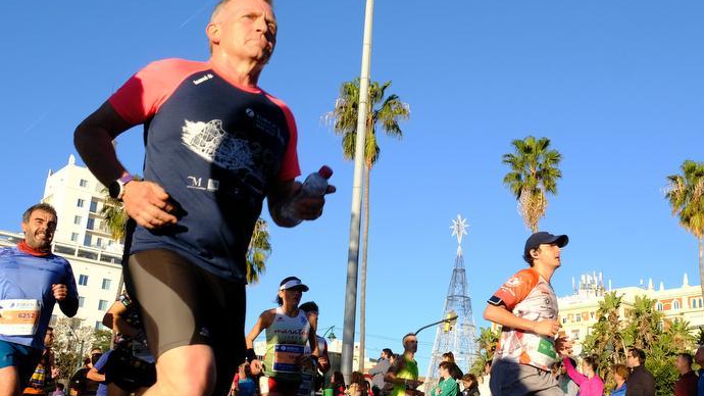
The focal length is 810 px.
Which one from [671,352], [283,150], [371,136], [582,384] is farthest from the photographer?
[671,352]

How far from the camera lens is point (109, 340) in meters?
74.2

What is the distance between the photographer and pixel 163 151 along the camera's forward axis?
2707mm

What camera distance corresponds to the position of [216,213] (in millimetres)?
2618

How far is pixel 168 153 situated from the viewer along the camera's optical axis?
8.83 ft

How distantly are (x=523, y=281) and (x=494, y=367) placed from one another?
24.6 inches

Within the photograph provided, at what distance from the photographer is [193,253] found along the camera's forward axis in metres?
2.52

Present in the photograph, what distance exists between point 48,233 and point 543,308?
3325 mm

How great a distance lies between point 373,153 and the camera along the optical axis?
3175 centimetres

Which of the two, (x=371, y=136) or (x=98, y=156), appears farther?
(x=371, y=136)

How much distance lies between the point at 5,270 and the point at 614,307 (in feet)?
158

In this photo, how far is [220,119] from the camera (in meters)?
2.76

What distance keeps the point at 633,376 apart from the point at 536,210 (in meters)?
26.1

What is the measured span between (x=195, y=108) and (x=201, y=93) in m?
0.07

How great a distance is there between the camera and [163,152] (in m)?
2.70

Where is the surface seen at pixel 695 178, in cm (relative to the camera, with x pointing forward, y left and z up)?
(4154, -1812, 107)

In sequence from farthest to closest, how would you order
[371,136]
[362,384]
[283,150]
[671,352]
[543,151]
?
[671,352] > [543,151] > [371,136] > [362,384] > [283,150]

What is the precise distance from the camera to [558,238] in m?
5.57

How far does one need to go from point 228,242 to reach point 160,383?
0.49 metres

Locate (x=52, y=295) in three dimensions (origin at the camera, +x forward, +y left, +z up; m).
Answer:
(5.39, 1.93, -0.63)

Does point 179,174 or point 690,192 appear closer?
point 179,174

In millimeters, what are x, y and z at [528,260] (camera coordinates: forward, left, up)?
(5654, -1249, -444)

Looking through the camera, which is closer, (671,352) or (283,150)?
(283,150)
